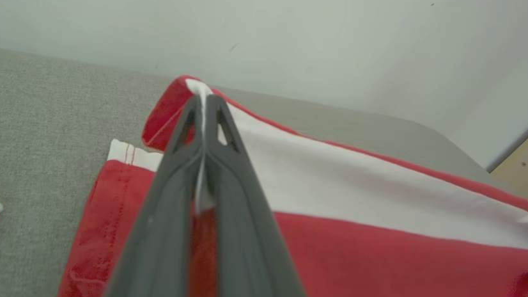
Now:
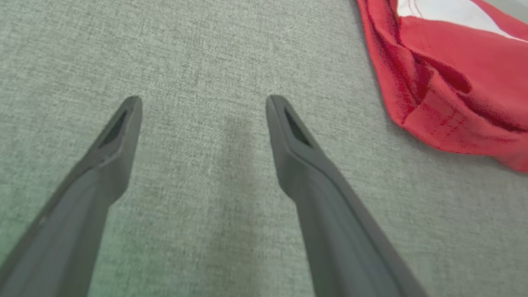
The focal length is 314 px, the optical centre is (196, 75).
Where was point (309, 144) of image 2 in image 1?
moved
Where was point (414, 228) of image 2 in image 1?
out of view
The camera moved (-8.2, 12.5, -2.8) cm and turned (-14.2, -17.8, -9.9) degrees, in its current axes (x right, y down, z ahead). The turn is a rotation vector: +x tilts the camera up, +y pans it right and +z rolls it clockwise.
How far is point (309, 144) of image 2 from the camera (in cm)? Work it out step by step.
In image 1: it moved, so can't triangulate
Depth by eye ≈ 8.2 cm
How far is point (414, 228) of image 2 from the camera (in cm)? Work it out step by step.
In image 1: out of view, so can't triangulate
Depth by eye ≈ 11.8 cm
